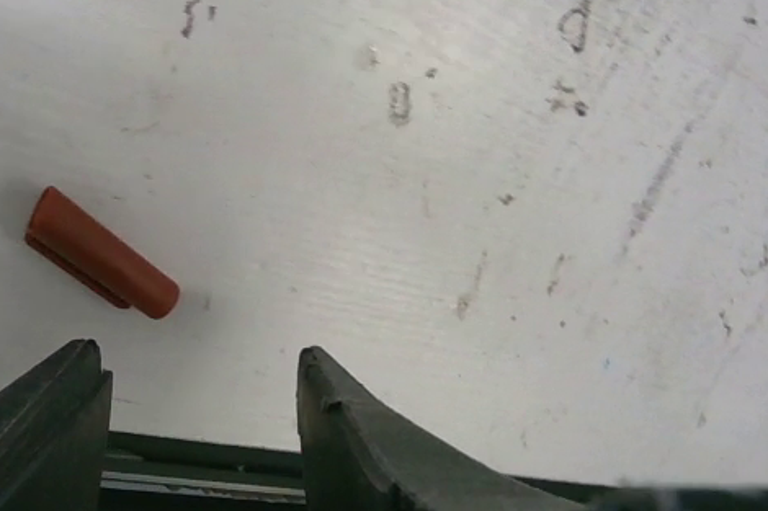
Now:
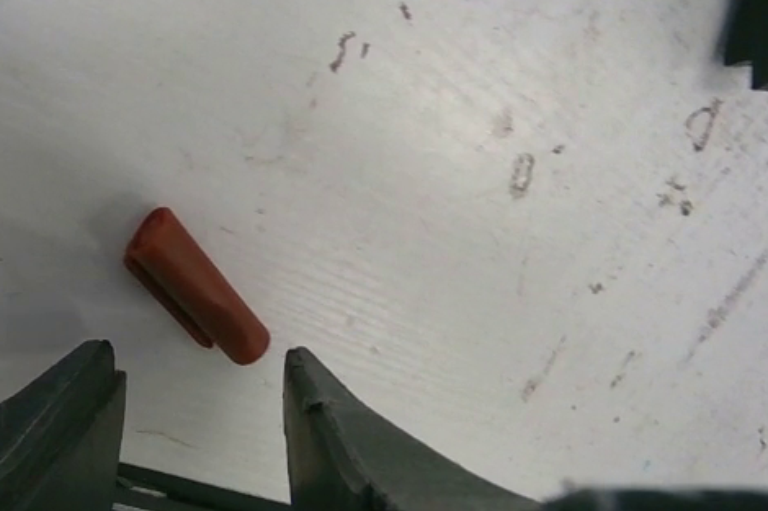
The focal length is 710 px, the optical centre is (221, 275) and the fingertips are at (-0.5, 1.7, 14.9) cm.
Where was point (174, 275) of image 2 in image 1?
[74, 247]
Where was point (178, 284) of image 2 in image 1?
[81, 255]
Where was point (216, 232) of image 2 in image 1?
[108, 202]
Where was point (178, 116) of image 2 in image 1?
[47, 102]
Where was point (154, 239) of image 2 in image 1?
[48, 216]
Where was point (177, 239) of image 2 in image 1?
[70, 213]
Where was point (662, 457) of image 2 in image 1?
[622, 355]
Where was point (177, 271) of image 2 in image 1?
[77, 243]
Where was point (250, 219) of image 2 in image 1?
[140, 185]
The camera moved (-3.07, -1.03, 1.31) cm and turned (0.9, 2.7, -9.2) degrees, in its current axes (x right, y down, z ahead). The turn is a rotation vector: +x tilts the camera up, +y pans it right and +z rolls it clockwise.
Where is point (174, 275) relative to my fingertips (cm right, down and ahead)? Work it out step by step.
Match in image 1: (74, 247)
Lens distortion: small
Corrected for the turn = (74, 247) rotated by (-0.9, -2.7, 9.2) degrees = (45, 232)
Shift in x = 45 - 174 = -129 px
Pixels from centre = 45 - 221 = -176 px
Depth = (focal length * move right - pixels from centre * move ahead) / shift = (710 * (-3.07) - (-176) * 1.31) / (-129) = (-2179.7 - (-230.56)) / (-129) = -1949.14 / (-129) = 15.1 cm
Right of the camera = (x - centre x) * depth / focal length = (174 - 221) * 15.1 / 710 = -1.0 cm
Down from the camera = (y - centre y) * depth / focal length = (275 - 275) * 15.1 / 710 = 0.0 cm
From the fingertips = (right, down, depth) - fingertips = (-1.0, 0.0, 15.1) - (-0.5, 1.7, 14.9) = (-0.5, -1.7, 0.2) cm
Is that point where the fingertips would close? maybe
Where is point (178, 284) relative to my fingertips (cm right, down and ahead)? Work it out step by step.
Match in image 1: (81, 255)
Lens distortion: small
Corrected for the turn = (81, 255) rotated by (-0.9, -2.7, 9.2) degrees = (50, 241)
Shift in x = 50 - 178 = -128 px
Pixels from centre = 50 - 221 = -171 px
Depth = (focal length * move right - pixels from centre * move ahead) / shift = (710 * (-3.07) - (-171) * 1.31) / (-128) = (-2179.7 - (-224.01)) / (-128) = -1955.69 / (-128) = 15.3 cm
Right of the camera = (x - centre x) * depth / focal length = (178 - 221) * 15.3 / 710 = -0.9 cm
Down from the camera = (y - centre y) * depth / focal length = (284 - 275) * 15.3 / 710 = 0.2 cm
From the fingertips = (right, down, depth) - fingertips = (-0.9, 0.2, 15.3) - (-0.5, 1.7, 14.9) = (-0.4, -1.5, 0.4) cm
Is that point where the fingertips would close? maybe
